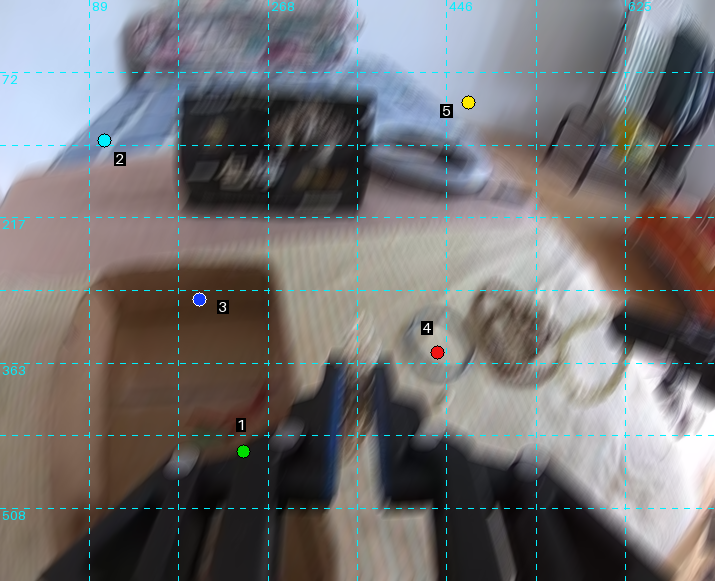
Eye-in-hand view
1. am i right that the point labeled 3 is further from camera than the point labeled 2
no
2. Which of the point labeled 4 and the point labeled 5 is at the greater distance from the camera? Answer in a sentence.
The more distant is the point labeled 5.
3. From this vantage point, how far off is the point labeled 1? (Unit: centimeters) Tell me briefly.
Around 7.2cm.
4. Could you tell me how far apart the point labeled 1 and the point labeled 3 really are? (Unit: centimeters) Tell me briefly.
About 23.3cm apart.
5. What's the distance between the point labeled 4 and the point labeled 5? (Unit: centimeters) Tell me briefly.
181.4cm
